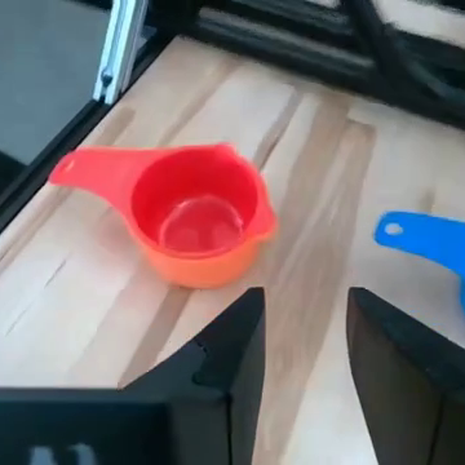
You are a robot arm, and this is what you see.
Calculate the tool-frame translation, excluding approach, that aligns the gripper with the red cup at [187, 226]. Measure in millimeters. Shift 66 millimeters left and 39 millimeters down.
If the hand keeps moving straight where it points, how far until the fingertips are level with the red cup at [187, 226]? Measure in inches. 6.9 inches along the approach axis.
